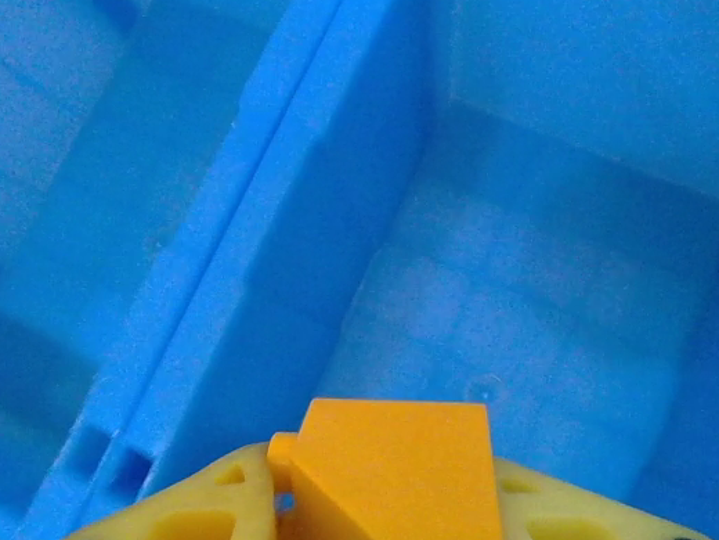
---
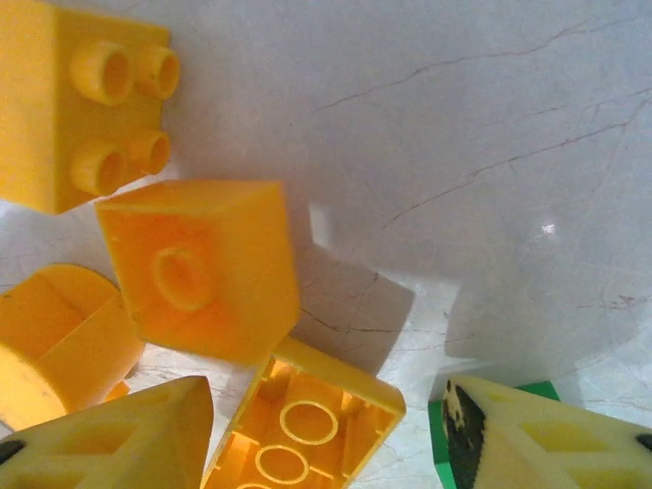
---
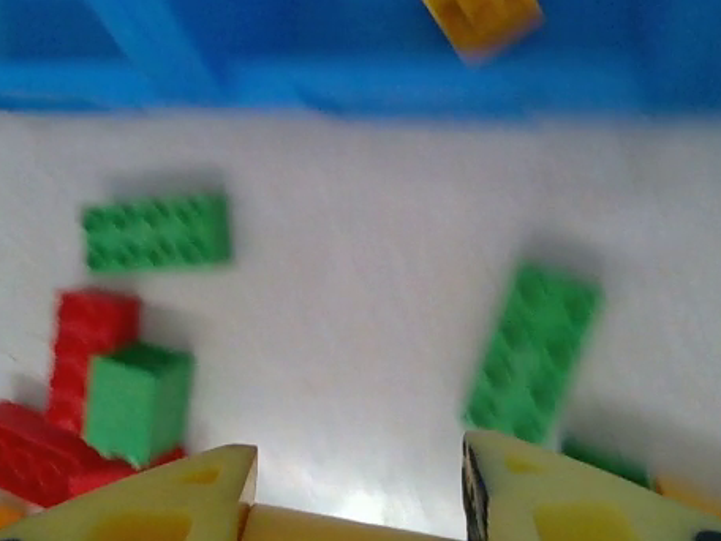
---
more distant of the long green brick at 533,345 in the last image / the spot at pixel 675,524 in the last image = long green brick at 533,345 in the last image
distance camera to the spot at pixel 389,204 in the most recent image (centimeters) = 24.5
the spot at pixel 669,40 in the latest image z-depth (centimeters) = 14.4
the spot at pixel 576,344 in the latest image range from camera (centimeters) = 21.5
